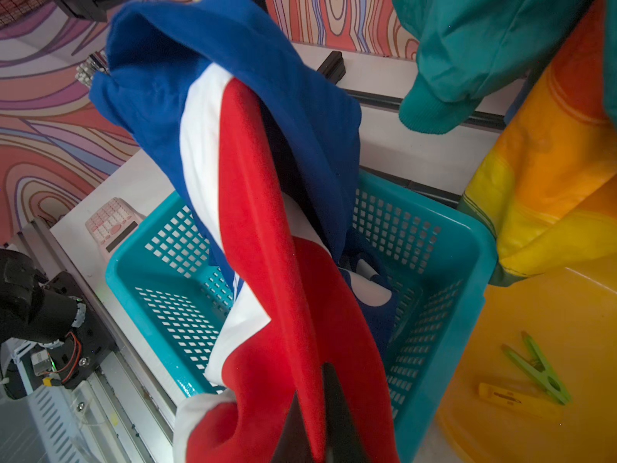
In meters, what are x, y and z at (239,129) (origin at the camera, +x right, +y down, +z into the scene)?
(-0.028, -0.038, 0.105)

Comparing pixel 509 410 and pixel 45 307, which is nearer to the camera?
pixel 509 410

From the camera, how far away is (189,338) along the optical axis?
27.2 cm

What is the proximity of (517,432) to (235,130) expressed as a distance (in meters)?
0.33

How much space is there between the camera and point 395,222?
0.28 m

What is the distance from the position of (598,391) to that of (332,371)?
31.9 cm

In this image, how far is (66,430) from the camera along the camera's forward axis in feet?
1.10

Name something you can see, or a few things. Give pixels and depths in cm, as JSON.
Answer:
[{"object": "yellow tub", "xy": [580, 320], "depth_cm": 26.3}, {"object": "green clothespin", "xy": [536, 367], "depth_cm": 25.2}]

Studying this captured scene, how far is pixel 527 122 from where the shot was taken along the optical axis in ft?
0.46

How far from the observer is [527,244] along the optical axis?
0.17 meters

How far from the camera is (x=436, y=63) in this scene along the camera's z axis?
0.15m

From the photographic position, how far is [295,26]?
0.72m

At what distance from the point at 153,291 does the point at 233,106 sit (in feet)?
0.92

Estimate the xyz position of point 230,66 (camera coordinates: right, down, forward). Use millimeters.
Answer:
(-33, -66, 112)

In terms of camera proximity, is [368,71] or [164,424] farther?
[368,71]

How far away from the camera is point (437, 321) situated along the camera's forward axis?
0.742 ft

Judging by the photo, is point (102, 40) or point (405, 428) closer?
point (405, 428)

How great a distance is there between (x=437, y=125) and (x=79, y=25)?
2.270ft
